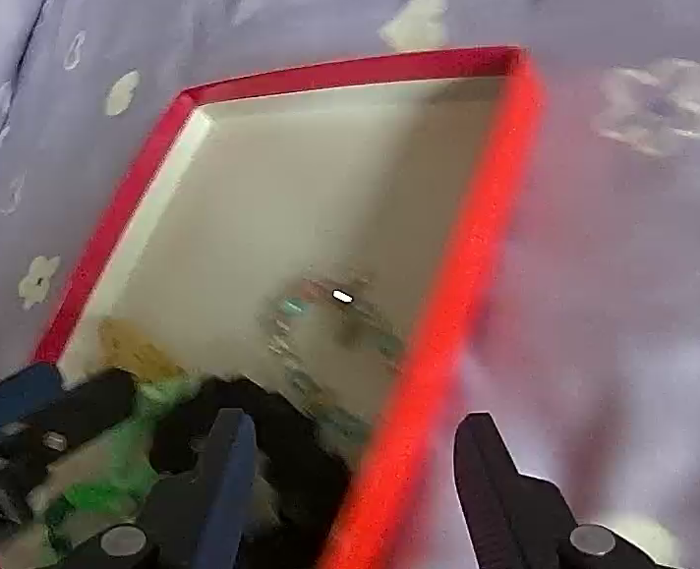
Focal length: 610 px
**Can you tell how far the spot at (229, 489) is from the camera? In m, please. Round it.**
0.10 meters

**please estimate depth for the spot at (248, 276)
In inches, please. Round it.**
10 inches

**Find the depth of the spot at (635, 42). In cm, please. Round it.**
20 centimeters

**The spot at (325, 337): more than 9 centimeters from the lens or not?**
Yes

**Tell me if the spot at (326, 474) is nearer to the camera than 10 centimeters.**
No

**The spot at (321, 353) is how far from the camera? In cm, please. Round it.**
22 centimeters

